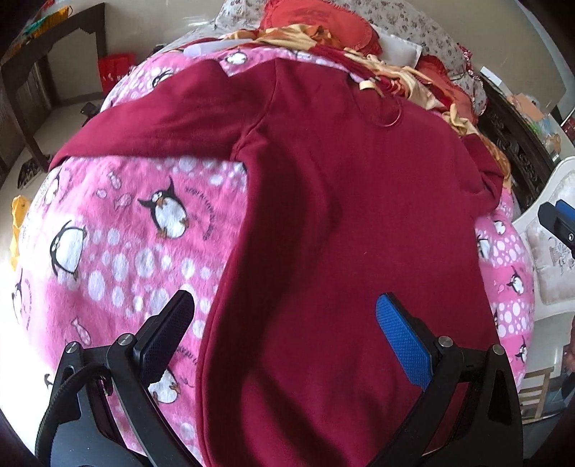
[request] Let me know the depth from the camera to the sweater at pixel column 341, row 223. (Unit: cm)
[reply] 21.6 cm
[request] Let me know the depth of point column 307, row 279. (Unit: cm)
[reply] 18.4 cm
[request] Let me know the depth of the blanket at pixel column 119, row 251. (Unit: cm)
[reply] 15.0 cm
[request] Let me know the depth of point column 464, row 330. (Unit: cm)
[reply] 19.3 cm
